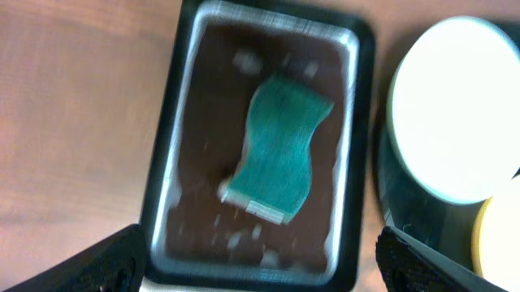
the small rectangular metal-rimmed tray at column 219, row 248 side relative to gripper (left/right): left
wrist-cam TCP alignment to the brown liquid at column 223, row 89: left by 4.0 centimeters and up by 0.5 centimeters
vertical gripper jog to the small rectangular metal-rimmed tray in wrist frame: down by 12.8 centimeters
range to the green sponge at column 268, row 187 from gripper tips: 16.7 centimeters
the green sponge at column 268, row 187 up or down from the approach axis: down
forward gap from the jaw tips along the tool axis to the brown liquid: 19.9 centimeters
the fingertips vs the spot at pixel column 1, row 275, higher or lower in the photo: higher
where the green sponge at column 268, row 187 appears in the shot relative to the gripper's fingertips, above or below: above
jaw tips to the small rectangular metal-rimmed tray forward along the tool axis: 11.4 centimeters
